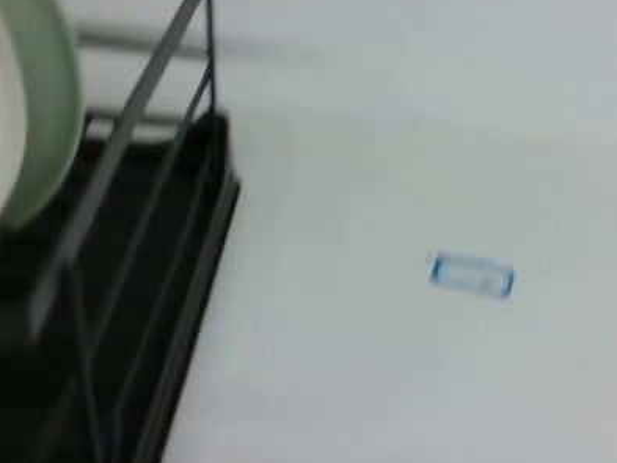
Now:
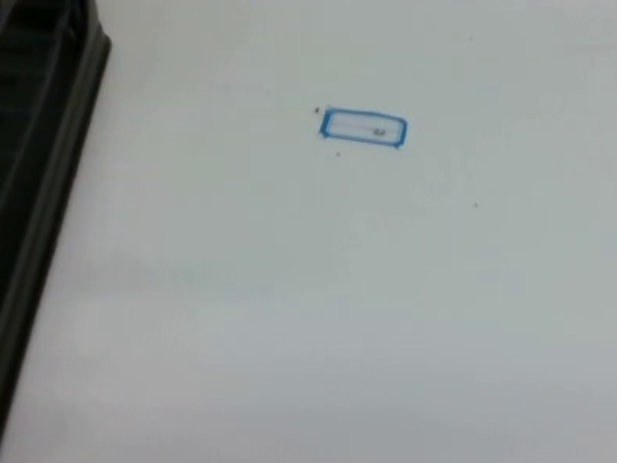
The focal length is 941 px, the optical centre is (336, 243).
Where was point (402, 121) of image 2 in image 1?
[509, 270]
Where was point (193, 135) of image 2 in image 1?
[313, 275]
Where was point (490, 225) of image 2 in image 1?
[592, 377]
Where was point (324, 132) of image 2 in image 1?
[435, 277]
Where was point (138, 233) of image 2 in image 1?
[261, 365]
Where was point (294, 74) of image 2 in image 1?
[407, 222]
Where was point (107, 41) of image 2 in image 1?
[237, 186]
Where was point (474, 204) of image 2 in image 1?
[577, 356]
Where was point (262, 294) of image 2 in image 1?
[373, 431]
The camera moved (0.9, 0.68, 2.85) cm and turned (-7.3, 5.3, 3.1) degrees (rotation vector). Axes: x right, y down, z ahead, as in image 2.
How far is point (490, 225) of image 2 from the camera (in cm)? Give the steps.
Same point in image 1: (592, 377)
Lens distortion: small
With the camera's turn undone = (592, 377) rotated by (7.3, -5.3, -3.1) degrees = (502, 243)
Parallax in y = 243 - 225 = 18 px
Pixels from centre = 243 - 243 = 0 px
Depth = (focal length * move down - pixels from centre * move ahead) / parallax = (941 * 0.68 - 0 * 2.85) / 18 = (639.88 - 0) / 18 = 639.88 / 18 = 35.5 cm
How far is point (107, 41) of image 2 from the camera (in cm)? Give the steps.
Same point in image 1: (237, 186)
Lens distortion: small
With the camera's turn undone = (237, 186) rotated by (7.3, -5.3, -3.1) degrees = (139, 70)
Parallax in x = 139 - 107 = 32 px
Pixels from centre = 139 - 336 = -197 px
Depth = (focal length * move right - pixels from centre * move ahead) / parallax = (941 * 0.9 - (-197) * 2.85) / 32 = (846.9 - (-561.45)) / 32 = 1408.35 / 32 = 44.0 cm
